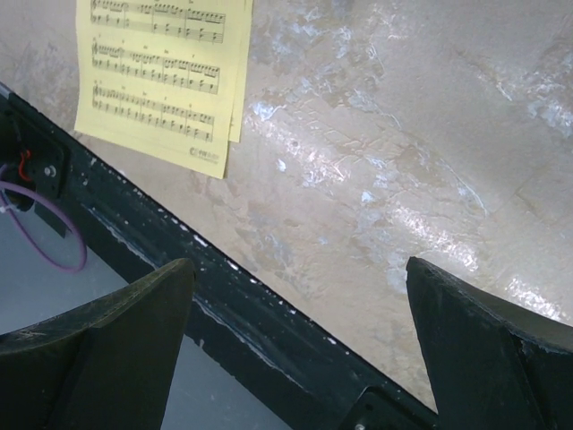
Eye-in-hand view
### ok so the point at (154,302) and the point at (114,288), which one is further away from the camera in this shot
Tell me briefly.
The point at (114,288) sits farther back.

### Is the point at (252,404) more distant from the camera than 60 centimeters?
nope

### Need depth of the point at (11,141) from the camera. Round it. Tell me briefly.
Roughly 47 centimeters.

### Report the point-to-point distance between the point at (154,302) and the point at (114,288). Round it. Tell me briefly.
About 40 centimeters.

### Which is closer: the point at (477,133), the point at (133,334)? Tell me briefly.
Going with the point at (133,334).

### Check: the point at (395,319) nearer than 20 centimeters to camera?
nope

